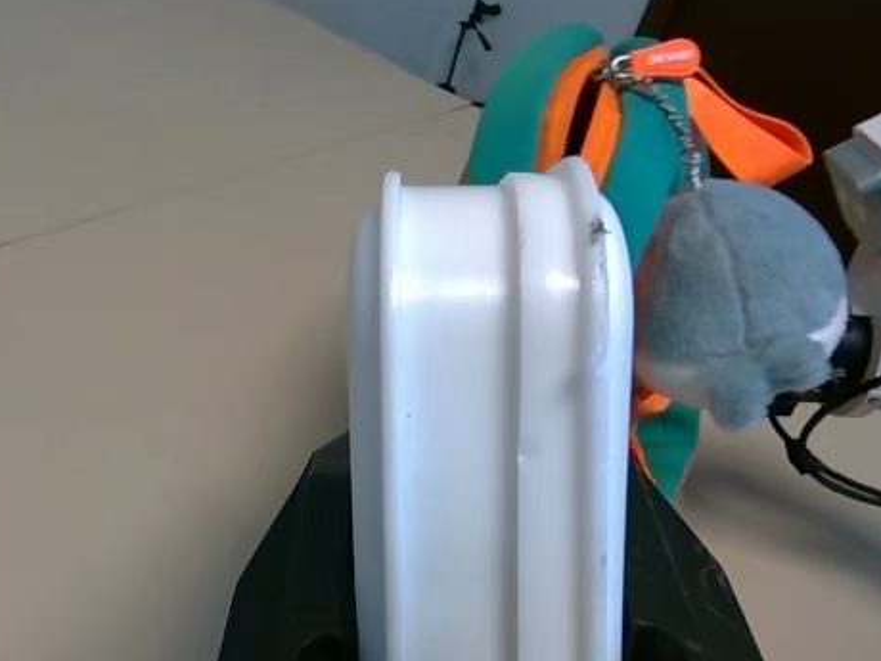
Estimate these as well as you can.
**Question:** Tell me how far into the scene the grey plush charm sits, measured from the camera. Give it in millimeters.
**Answer:** 258 millimetres.

**Question:** Measure the width of the grey plush charm from the image. Give it in millimeters.
**Answer:** 73 millimetres.

